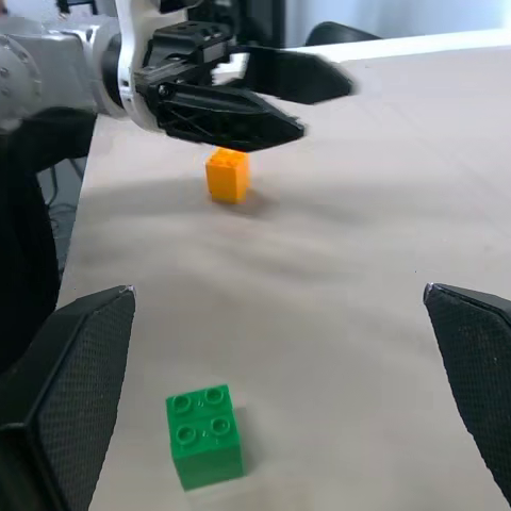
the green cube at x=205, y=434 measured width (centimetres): 3.0
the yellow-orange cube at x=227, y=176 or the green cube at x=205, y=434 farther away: yellow-orange cube
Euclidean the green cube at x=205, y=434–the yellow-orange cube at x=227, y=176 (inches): 9.2
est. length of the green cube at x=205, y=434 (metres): 0.044
